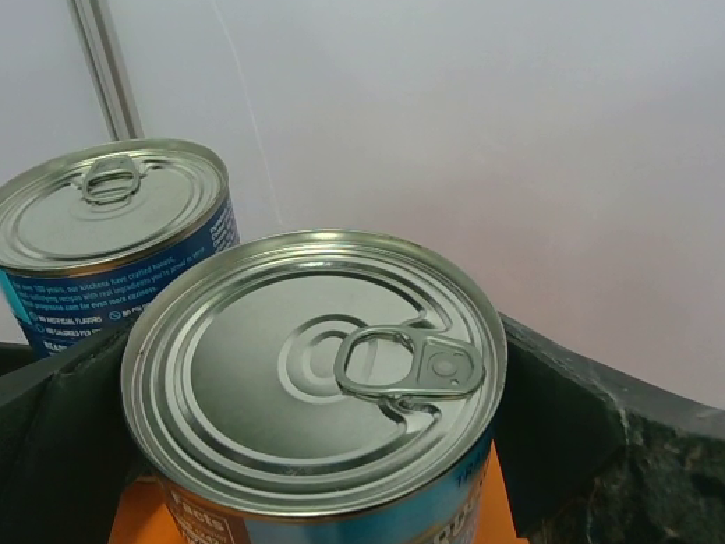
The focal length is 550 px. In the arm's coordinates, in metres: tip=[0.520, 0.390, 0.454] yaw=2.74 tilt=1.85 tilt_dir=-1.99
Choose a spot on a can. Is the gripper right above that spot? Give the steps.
Can: pixel (314, 378)
Going straight down, the gripper lands at: (314, 321)
Offset right in the picture: about 0.001 m
Offset up in the picture: about -0.039 m
Picture right, in the arm's axes = (cos(yaw), sin(yaw)) = (cos(2.74), sin(2.74)) = (-0.920, 0.391)
Picture up, in the arm's axes = (-sin(yaw), cos(yaw)) = (-0.391, -0.920)
Move = offset right * picture right + offset up * picture up = 0.001 * (-0.920, 0.391) + (-0.039) * (-0.391, -0.920) = (0.014, 0.036) m
Goal = tip + move = (0.520, 0.390) + (0.014, 0.036) = (0.534, 0.426) m
Distance to move = sqrt(0.014^2 + 0.036^2) = 0.039 m
Lined up (within 0.02 m)? 0.039 >= 0.02, so no
